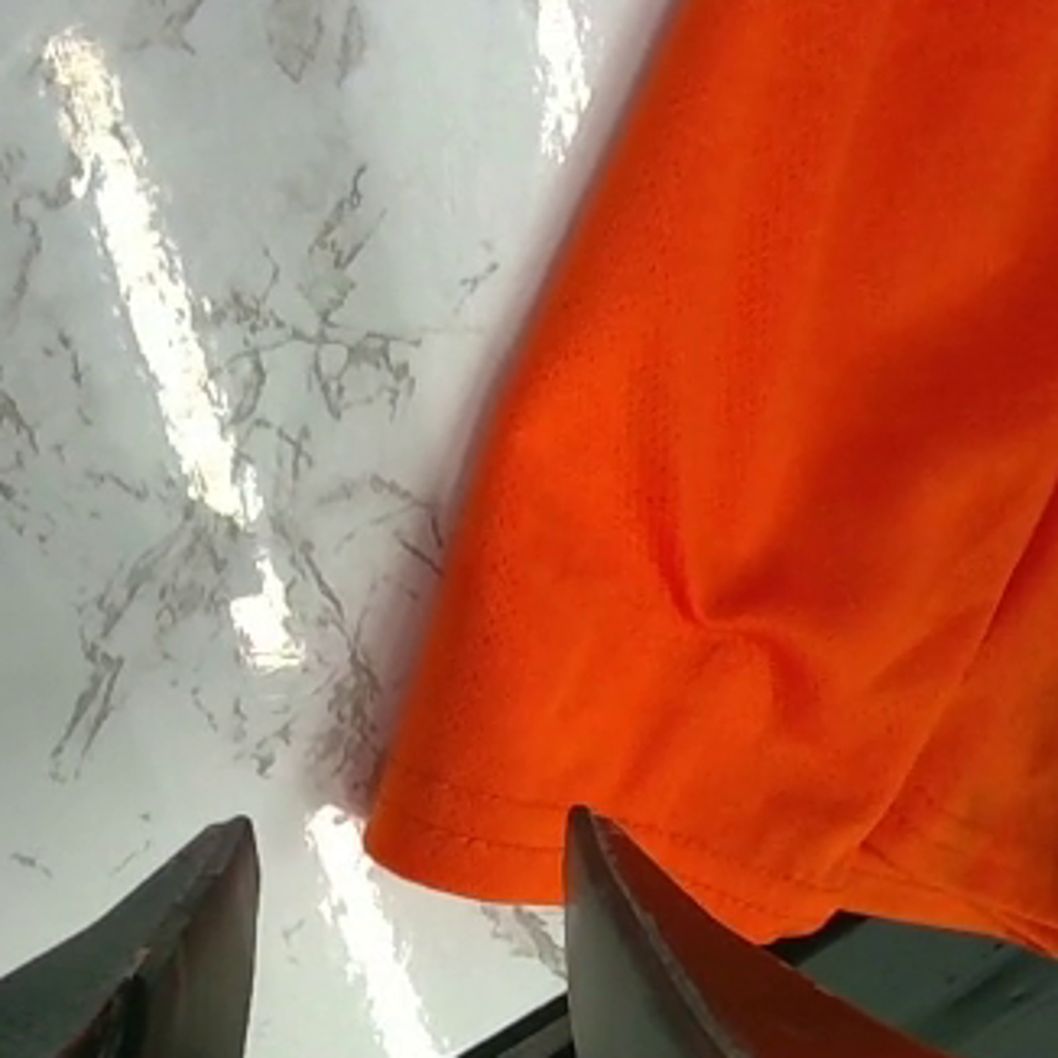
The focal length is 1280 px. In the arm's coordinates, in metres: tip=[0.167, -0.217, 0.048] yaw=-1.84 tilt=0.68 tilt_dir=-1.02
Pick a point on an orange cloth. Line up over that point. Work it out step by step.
Orange cloth: pixel (994, 287)
Going straight down, the gripper lands at: (267, 721)
Offset right in the picture ≈ 0.125 m
Offset up in the picture ≈ 0.054 m
Picture right, in the arm's axes = (cos(yaw), sin(yaw)) = (cos(-1.84), sin(-1.84)) = (-0.266, -0.964)
Picture up, in the arm's axes = (-sin(yaw), cos(yaw)) = (0.964, -0.266)
Move = offset right × picture right + offset up × picture up = 0.125 × (-0.266, -0.964) + 0.054 × (0.964, -0.266) = (0.019, -0.135) m
Goal = tip + move = (0.167, -0.217) + (0.019, -0.135) = (0.186, -0.352) m
Distance to move = √(0.019² + (-0.135)²) = 0.136 m
Lined up to begin with (within 0.02 m)? 0.136 ≥ 0.02, so no
